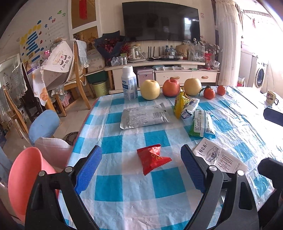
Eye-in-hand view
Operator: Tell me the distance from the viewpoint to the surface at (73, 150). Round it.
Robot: It's 23 centimeters away.
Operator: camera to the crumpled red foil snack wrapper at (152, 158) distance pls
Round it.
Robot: Its depth is about 18 centimeters.
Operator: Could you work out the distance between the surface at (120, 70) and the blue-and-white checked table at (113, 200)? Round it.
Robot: That's roughly 138 centimeters.
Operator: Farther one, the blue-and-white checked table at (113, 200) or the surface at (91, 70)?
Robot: Farther: the surface at (91, 70)
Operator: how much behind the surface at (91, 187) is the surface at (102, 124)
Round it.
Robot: It's 16 centimeters deeper.
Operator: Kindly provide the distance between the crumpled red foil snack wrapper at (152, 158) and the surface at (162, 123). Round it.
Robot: roughly 14 centimeters
